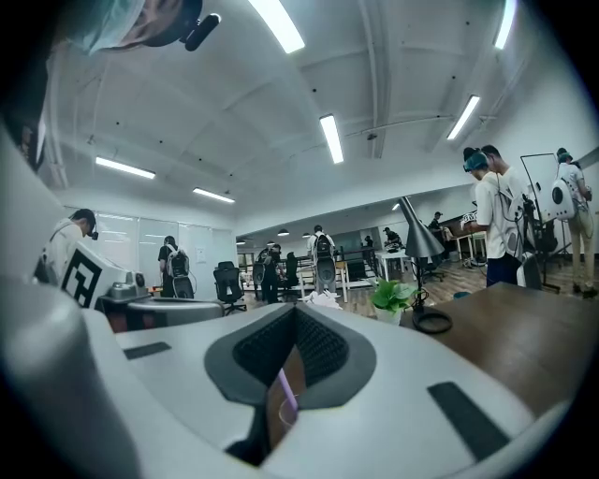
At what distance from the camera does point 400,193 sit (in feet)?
9.89

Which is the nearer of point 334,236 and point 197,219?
point 197,219

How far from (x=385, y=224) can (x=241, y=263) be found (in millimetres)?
5609

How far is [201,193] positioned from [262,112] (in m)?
2.16

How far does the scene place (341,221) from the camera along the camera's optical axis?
16.883 ft

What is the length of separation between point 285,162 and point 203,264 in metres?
3.74

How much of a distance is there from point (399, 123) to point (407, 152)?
171.1cm

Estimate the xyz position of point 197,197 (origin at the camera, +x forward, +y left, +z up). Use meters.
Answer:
(3.905, 3.279, 1.239)

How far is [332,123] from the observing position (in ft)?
5.26

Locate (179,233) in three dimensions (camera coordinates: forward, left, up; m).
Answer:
(3.212, 3.324, 0.078)

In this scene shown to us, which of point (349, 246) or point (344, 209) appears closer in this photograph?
point (344, 209)

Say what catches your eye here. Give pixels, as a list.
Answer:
- straw [286, 391]

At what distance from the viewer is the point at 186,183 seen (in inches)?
135.64

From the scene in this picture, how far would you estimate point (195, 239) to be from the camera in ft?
11.80

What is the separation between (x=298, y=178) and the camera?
4120 mm

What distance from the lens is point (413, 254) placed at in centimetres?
41.8

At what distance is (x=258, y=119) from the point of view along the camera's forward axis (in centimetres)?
221.7

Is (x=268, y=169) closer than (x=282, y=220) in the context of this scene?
Yes
